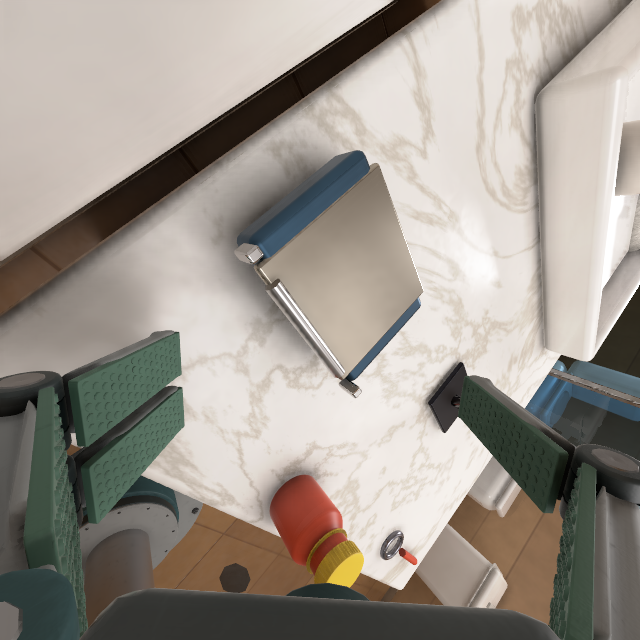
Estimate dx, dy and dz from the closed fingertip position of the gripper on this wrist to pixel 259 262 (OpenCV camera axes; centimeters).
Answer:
(-3.9, -7.7, 1.3)

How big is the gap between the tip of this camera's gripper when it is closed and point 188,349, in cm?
11.7

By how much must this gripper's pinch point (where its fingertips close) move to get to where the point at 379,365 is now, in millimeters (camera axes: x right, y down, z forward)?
(74, 17, 190)

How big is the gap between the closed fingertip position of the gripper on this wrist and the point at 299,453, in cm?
19.1

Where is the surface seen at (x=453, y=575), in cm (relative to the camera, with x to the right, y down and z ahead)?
(93.3, 178.6, 202.2)

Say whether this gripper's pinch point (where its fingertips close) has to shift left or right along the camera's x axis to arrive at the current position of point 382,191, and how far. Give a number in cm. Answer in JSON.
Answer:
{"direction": "right", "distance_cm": 4.7}

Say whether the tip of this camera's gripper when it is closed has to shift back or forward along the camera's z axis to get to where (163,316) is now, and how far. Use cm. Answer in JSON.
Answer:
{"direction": "forward", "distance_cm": 3.6}

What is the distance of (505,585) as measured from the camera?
7.077ft

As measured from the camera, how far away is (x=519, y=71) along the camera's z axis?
1.161 ft

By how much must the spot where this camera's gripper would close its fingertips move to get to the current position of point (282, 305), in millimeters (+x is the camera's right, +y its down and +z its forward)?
(-25, -50, 20)

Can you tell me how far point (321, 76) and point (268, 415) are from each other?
1156mm

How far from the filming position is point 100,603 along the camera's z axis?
2.318ft

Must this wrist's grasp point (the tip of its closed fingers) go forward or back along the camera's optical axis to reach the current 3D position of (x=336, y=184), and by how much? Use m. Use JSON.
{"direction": "forward", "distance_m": 0.025}

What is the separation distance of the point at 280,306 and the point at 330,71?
1166 mm

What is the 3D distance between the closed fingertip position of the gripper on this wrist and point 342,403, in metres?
0.183

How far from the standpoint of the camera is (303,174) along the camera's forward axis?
236 millimetres

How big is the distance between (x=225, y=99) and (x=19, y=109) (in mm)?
129

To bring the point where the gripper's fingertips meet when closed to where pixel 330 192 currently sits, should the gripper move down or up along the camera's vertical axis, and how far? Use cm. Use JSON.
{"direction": "up", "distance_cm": 12.6}

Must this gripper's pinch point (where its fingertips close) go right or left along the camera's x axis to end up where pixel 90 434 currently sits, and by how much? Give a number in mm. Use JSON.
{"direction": "left", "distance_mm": 85}

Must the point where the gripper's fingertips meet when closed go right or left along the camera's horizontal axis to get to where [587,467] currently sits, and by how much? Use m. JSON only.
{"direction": "right", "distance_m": 0.087}
